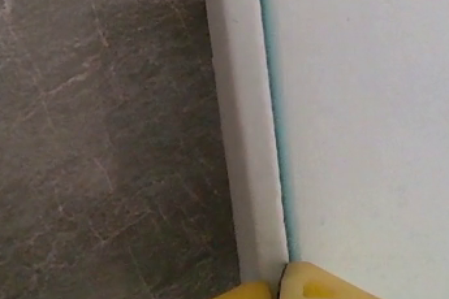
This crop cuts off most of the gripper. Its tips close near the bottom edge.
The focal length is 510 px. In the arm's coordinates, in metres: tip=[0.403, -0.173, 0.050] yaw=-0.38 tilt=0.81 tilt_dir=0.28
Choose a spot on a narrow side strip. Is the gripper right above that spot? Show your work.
Narrow side strip: at (245, 144)
Where the gripper would land: (180, 254)
Offset right in the picture ≈ 0.008 m
Offset up in the picture ≈ 0.027 m
Picture right, in the arm's axes = (cos(yaw), sin(yaw)) = (cos(-0.38), sin(-0.38)) = (0.929, -0.371)
Picture up, in the arm's axes = (-sin(yaw), cos(yaw)) = (0.371, 0.929)
Move = offset right × picture right + offset up × picture up = 0.008 × (0.929, -0.371) + 0.027 × (0.371, 0.929) = (0.017, 0.022) m
Target = tip + move = (0.403, -0.173) + (0.017, 0.022) = (0.420, -0.151) m
Distance to move = √(0.017² + 0.022²) = 0.028 m
Lined up (within 0.02 m)? 0.028 ≥ 0.02, so no
